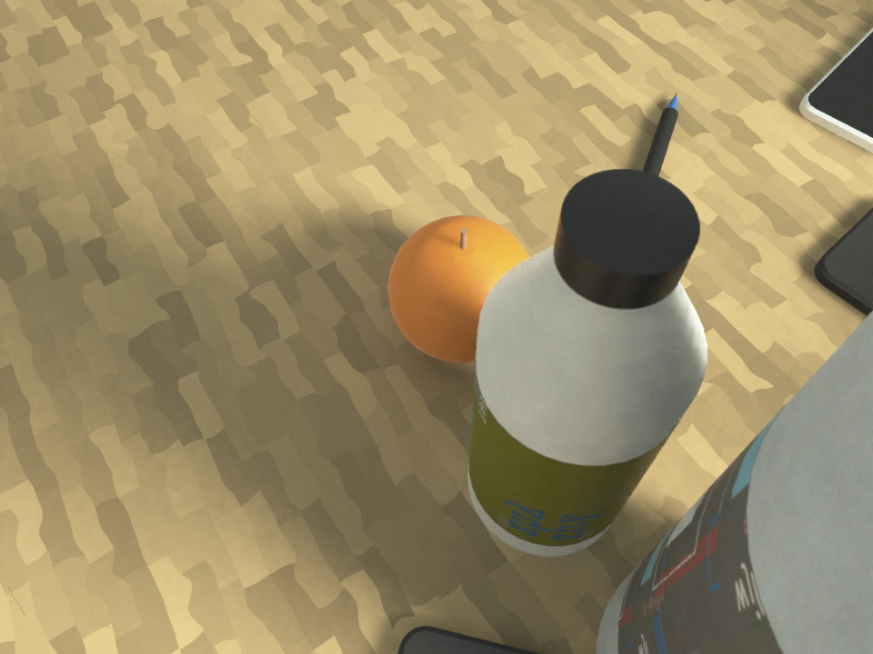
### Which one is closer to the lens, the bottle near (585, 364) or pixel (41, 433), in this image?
The bottle near (585, 364)

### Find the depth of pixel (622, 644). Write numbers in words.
Twenty-two centimetres

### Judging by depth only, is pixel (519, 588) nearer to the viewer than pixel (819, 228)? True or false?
True

